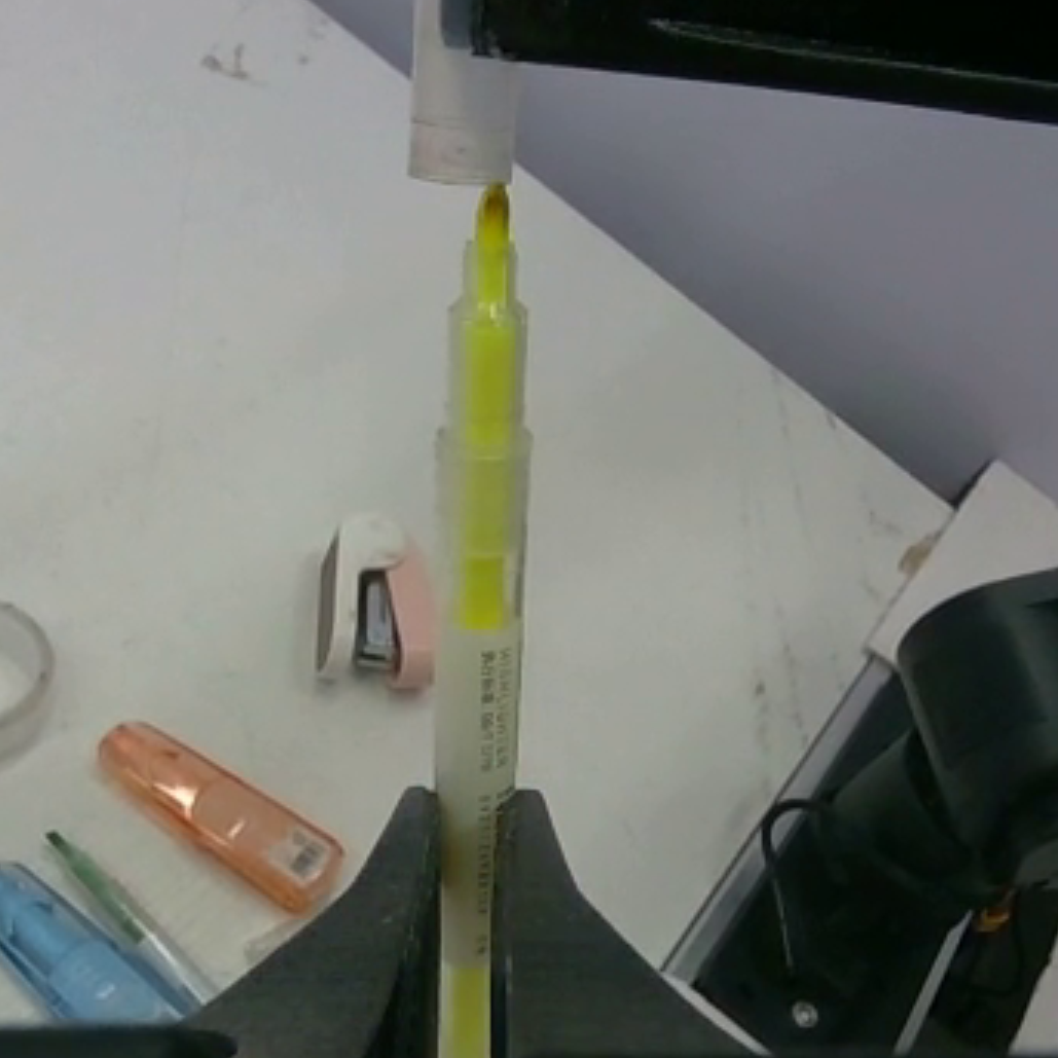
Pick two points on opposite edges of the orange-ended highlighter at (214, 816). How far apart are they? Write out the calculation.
True span ≈ 2.3 cm
Edges: (198, 842), (239, 781)
Span in the image = √((239 − 198)² + (842 − 781)²) = 73 px
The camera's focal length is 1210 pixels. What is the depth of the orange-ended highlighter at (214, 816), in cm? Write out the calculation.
Distance = focal length × true span / span in the image = 1210 × 2.3 / 73 = 38.1 cm
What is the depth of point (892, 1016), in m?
0.432
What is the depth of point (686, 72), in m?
0.113
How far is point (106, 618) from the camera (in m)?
0.415
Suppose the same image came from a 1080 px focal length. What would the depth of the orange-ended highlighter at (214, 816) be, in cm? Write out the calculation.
Distance = focal length × true span / span in the image = 1080 × 2.3 / 73 = 34.0 cm
